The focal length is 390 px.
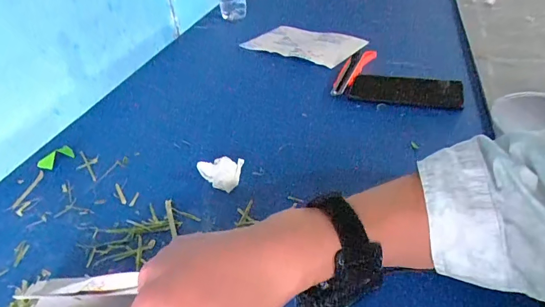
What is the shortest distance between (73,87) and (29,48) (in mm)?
232

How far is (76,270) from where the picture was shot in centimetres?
38.5

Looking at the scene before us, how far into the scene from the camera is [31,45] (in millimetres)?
1692

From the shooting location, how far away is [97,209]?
45.7 centimetres

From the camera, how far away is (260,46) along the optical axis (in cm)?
83.5

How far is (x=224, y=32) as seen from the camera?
1.01m

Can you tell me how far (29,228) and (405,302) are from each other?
15.98 inches

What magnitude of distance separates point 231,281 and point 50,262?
25.6cm

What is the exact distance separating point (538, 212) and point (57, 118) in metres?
1.77

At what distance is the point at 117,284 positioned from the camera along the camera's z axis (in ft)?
1.06

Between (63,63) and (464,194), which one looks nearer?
(464,194)

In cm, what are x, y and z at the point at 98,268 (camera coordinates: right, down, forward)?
(-17.2, 11.4, 38.4)

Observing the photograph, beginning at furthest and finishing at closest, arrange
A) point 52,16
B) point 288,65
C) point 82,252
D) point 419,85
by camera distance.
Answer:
1. point 52,16
2. point 288,65
3. point 419,85
4. point 82,252

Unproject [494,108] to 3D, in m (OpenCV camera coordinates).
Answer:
(0.744, -0.152, 1.303)

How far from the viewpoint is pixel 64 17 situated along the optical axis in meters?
1.64

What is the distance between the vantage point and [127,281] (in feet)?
1.07

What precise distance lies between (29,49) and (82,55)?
22.2 centimetres

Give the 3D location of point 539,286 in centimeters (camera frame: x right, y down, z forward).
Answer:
(19.7, 9.8, 28.7)

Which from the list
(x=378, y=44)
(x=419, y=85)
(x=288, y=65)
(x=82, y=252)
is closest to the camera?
(x=82, y=252)

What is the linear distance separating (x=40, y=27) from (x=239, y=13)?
1.08 m

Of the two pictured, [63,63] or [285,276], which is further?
[63,63]

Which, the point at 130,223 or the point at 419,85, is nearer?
the point at 130,223

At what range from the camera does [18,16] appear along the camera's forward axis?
1.65m
